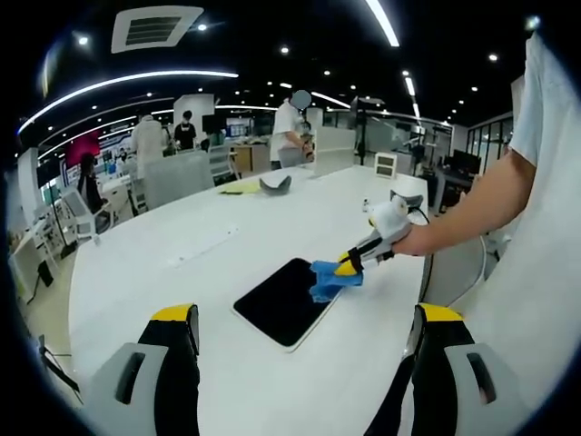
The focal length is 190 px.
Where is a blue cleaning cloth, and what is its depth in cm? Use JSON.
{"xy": [329, 283], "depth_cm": 40.2}
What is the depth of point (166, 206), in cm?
86.0
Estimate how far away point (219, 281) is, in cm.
43.2
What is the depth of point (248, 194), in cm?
100.7
